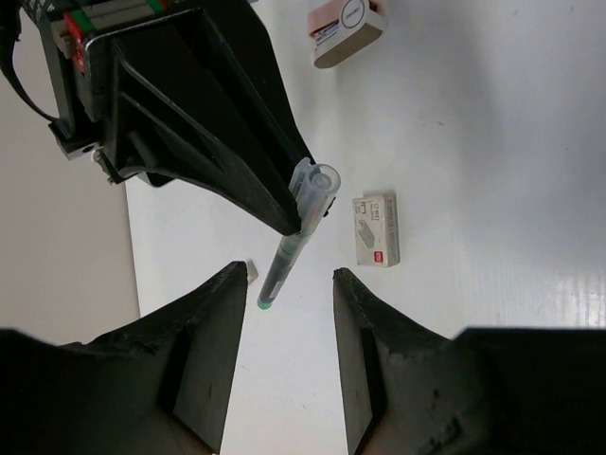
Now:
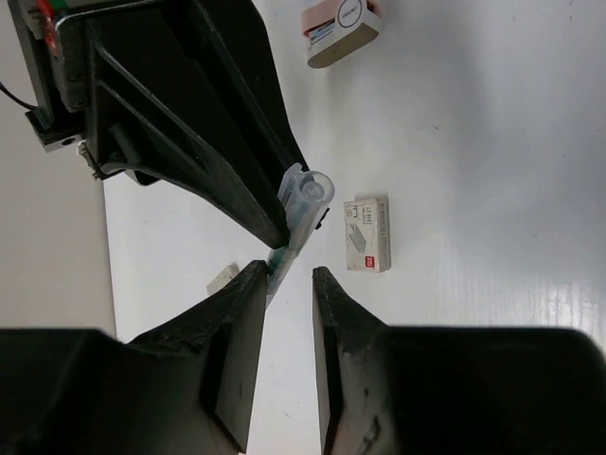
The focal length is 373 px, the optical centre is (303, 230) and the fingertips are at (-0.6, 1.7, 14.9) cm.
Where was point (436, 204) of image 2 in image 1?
[442, 198]
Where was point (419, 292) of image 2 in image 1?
[428, 286]
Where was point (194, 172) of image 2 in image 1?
[209, 170]
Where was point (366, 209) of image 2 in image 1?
[374, 205]
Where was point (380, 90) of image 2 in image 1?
[384, 88]
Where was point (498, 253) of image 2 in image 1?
[505, 246]
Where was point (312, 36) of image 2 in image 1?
[318, 37]
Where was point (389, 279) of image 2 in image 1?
[398, 273]
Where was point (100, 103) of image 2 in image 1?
[121, 112]
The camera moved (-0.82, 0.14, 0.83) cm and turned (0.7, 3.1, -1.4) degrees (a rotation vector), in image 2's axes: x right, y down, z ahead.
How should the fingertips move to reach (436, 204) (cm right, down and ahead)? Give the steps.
Match in image 1: (442, 198)
Lens distortion: small
Corrected for the turn = (442, 198) rotated by (-0.7, -3.1, 1.4) degrees = (420, 206)
Disparity in x = 420 - 436 = -16 px
Pixels from centre = 420 - 303 = 117 px
Depth = (focal length · move right - pixels from centre · move ahead) / disparity = (373 · (-0.82) - 117 · 0.83) / (-16) = (-305.86 - 97.11) / (-16) = -402.97 / (-16) = 25.2 cm
Right of the camera = (x - centre x) · depth / focal length = (436 - 303) · 25.2 / 373 = 9.0 cm
Down from the camera = (y - centre y) · depth / focal length = (204 - 230) · 25.2 / 373 = -1.8 cm
Offset = (right, down, depth) - fingertips = (9.0, -1.8, 25.2) - (-0.6, 1.7, 14.9) = (9.6, -3.5, 10.3) cm
Would closing now pinch that exact spot? no
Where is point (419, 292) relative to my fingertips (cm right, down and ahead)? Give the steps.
Match in image 1: (428, 286)
Lens distortion: small
Corrected for the turn = (428, 286) rotated by (-0.7, -3.1, 1.4) degrees = (405, 292)
Disparity in x = 405 - 419 = -14 px
Pixels from centre = 405 - 303 = 102 px
Depth = (focal length · move right - pixels from centre · move ahead) / disparity = (373 · (-0.82) - 102 · 0.83) / (-14) = (-305.86 - 84.66) / (-14) = -390.52 / (-14) = 27.9 cm
Right of the camera = (x - centre x) · depth / focal length = (419 - 303) · 27.9 / 373 = 8.7 cm
Down from the camera = (y - centre y) · depth / focal length = (292 - 230) · 27.9 / 373 = 4.6 cm
Offset = (right, down, depth) - fingertips = (8.7, 4.6, 27.9) - (-0.6, 1.7, 14.9) = (9.3, 2.9, 13.0) cm
Would closing now pinch that exact spot? no
